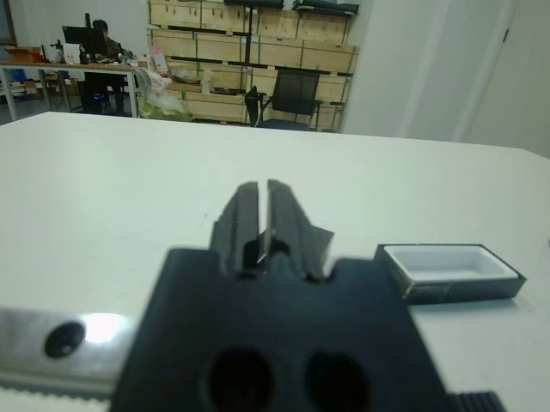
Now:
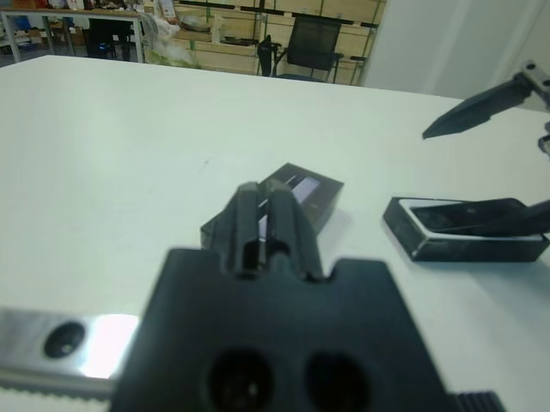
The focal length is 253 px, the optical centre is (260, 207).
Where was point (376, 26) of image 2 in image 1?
[351, 75]
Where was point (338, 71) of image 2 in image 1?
[319, 115]
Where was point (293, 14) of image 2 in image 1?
[276, 67]
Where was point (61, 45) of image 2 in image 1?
[55, 94]
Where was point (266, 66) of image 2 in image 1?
[253, 113]
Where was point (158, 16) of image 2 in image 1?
[151, 70]
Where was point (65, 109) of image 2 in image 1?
[69, 166]
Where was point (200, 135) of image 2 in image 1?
[198, 187]
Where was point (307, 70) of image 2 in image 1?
[291, 115]
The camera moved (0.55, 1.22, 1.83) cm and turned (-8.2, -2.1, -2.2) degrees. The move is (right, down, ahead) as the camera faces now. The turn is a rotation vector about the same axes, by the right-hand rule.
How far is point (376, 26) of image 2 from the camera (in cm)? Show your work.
In image 1: (351, 75)
Lens distortion: small
With the camera's turn undone = (351, 75) rotated by (8.2, 2.1, 2.2) degrees = (377, 27)
Shift in x = 377 - 376 = 1 px, too small to triangulate
Depth by eye: about 245.8 cm
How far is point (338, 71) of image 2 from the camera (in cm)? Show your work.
In image 1: (319, 115)
Lens distortion: small
With the camera's turn undone = (319, 115) rotated by (8.2, 2.1, 2.2) degrees = (338, 73)
Shift in y = 73 - 71 = 2 px, too small to triangulate
Depth by eye: about 266.8 cm
